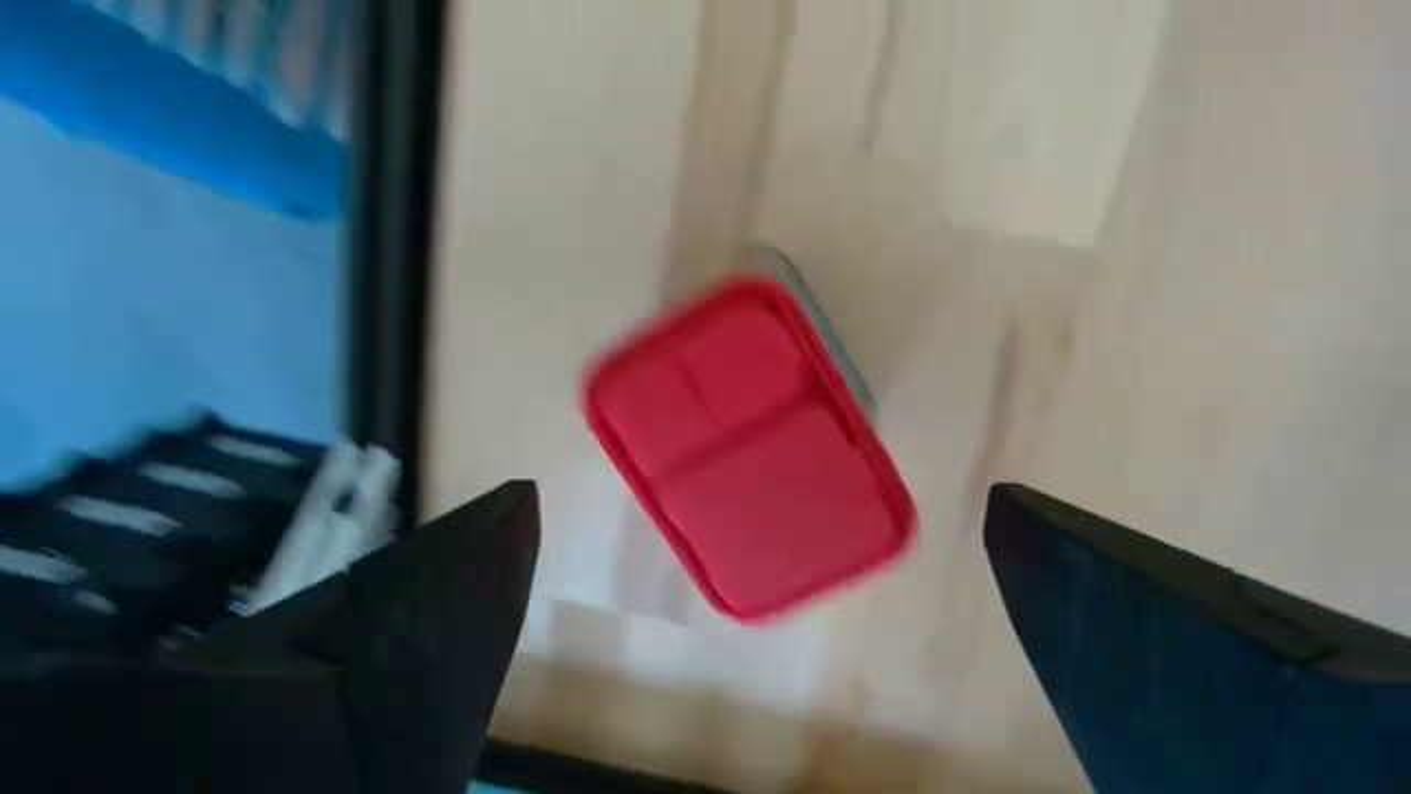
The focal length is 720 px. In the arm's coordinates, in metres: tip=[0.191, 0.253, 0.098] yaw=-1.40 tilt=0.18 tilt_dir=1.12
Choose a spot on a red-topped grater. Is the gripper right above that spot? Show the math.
Red-topped grater: pixel (750, 448)
Where the gripper would land: (780, 451)
Gap right in the picture ≈ -0.006 m
Gap up in the picture ≈ 0.000 m
Picture right, in the arm's axes = (cos(yaw), sin(yaw)) = (cos(-1.40), sin(-1.40)) = (0.170, -0.985)
Picture up, in the arm's axes = (-sin(yaw), cos(yaw)) = (0.985, 0.170)
Move = gap right · picture right + gap up · picture up = -0.006 · (0.170, -0.985) + 0.000 · (0.985, 0.170) = (-0.001, 0.006) m
New position = tip + move = (0.191, 0.253) + (-0.001, 0.006) = (0.190, 0.259) m
Length of the move = √((-0.001)² + 0.006²) = 0.006 m
Lined up (within 0.02 m)? 0.006 < 0.02, so yes
